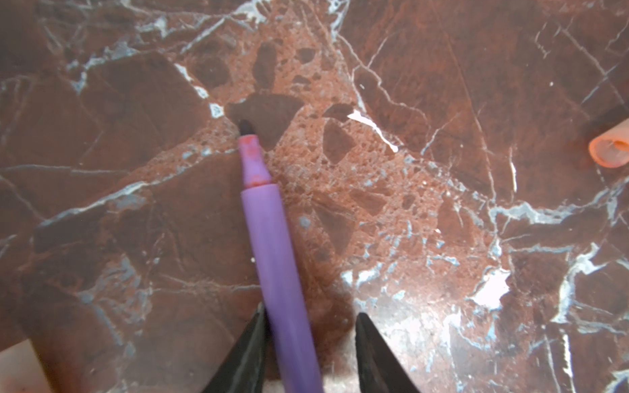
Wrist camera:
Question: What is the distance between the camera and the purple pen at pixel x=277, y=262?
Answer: Somewhere near 9 centimetres.

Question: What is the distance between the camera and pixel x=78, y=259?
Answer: Somewhere near 9 centimetres.

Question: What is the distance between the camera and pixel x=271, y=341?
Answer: Somewhere near 10 centimetres.

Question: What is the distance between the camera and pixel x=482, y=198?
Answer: Somewhere near 11 centimetres.

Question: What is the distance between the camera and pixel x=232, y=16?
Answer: Somewhere near 10 centimetres.

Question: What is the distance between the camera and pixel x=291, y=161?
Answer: Somewhere near 10 centimetres.

